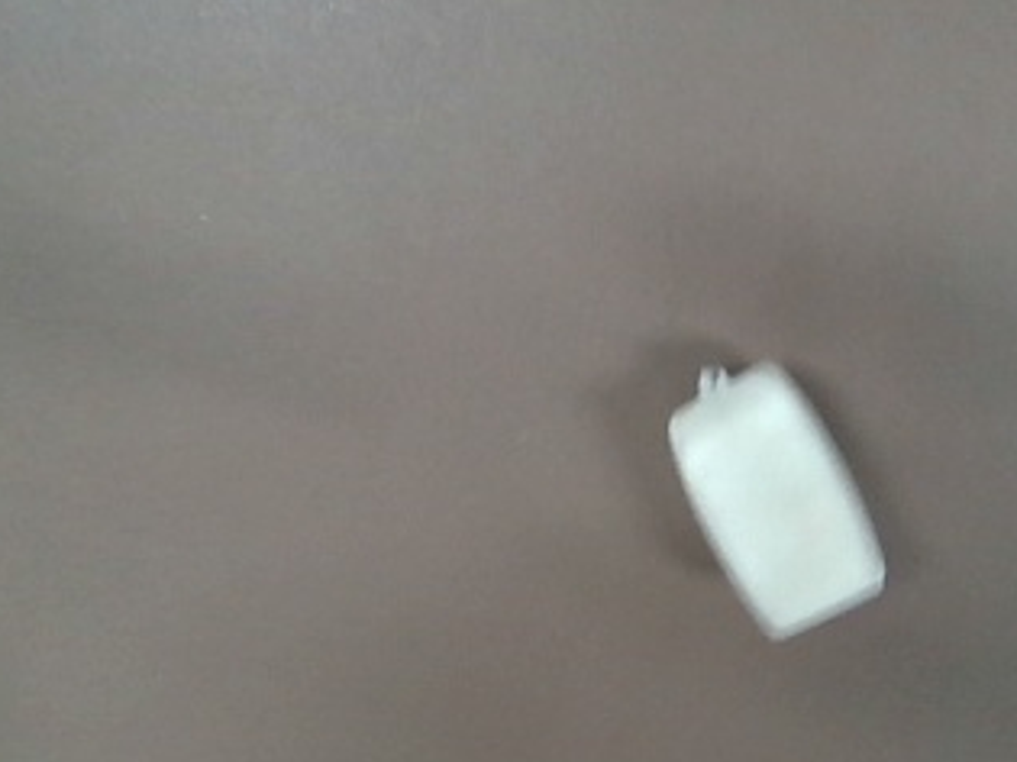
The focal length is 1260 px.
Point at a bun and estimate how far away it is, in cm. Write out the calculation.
Pixel: (770, 502)
Edge pixels: (702, 527), (844, 457)
Span in the image = √((844 - 702)² + (527 - 457)²) = 158 px
Physical span ≈ 3.9 cm
Depth = focal length × physical span / span in the image = 1260 × 3.9 / 158 = 31.1 cm
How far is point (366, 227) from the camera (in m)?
0.33
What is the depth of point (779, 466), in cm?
30.8
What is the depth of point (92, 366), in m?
0.34
